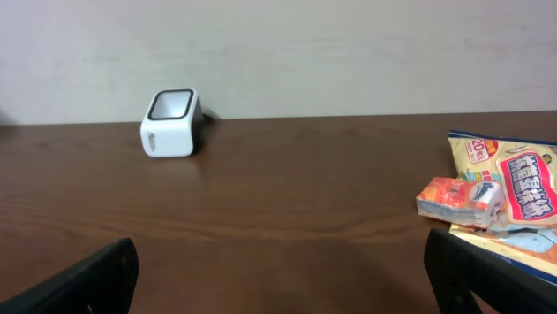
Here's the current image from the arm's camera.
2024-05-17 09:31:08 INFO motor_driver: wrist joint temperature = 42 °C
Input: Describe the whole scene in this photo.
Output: A dark brown wooden surface stands against a pale wall, with a small white box-like object towards the back left. Several colourful packages are grouped at the right edge. Two black gripper fingers reach in from the lower left and lower right.
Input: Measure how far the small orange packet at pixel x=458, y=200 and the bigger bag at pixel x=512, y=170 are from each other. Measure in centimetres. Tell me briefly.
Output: Close to 8.0 cm.
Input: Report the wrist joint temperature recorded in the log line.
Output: The recorded wrist joint temperature is 42 °C.
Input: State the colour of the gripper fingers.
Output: Black.
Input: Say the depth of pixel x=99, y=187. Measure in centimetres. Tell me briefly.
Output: Around 42.5 cm.
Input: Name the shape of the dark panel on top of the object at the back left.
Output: Roughly square, with rounded corners.
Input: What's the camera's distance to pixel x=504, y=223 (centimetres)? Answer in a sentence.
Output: I'd say 29.9 cm.
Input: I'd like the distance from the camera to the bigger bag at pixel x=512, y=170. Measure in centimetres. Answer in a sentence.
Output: It's about 32.9 cm away.
